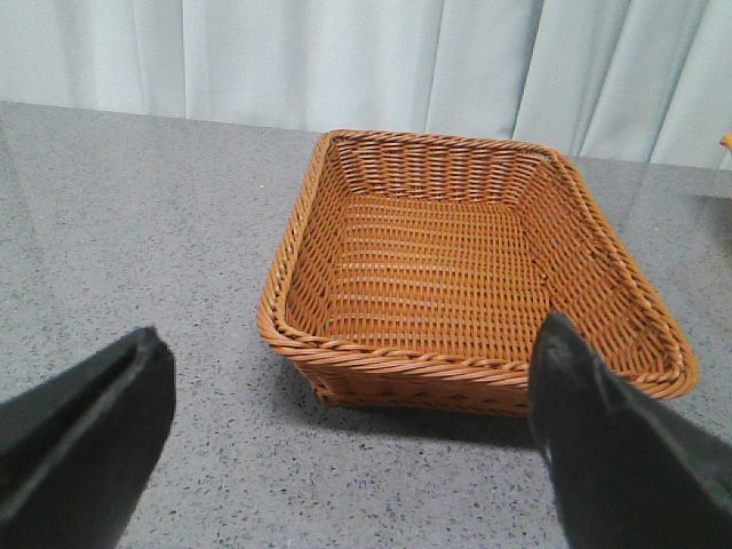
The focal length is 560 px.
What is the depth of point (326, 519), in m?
0.278
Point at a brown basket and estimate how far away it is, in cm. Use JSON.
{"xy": [458, 286], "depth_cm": 44.6}
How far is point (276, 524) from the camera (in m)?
0.274
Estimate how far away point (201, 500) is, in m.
0.281
